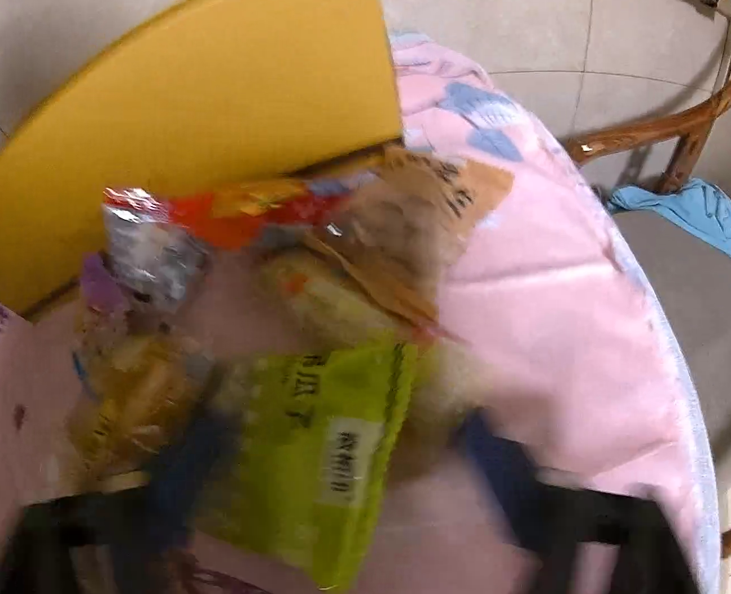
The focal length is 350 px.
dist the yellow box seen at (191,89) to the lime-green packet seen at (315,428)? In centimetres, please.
About 14 centimetres apart.
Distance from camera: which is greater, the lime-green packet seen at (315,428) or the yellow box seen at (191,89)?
the yellow box
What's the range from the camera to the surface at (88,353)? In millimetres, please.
About 132 millimetres.
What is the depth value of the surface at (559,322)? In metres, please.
0.13 metres.
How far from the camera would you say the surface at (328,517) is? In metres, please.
0.08 metres or so.
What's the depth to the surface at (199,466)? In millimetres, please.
I'd say 83 millimetres.
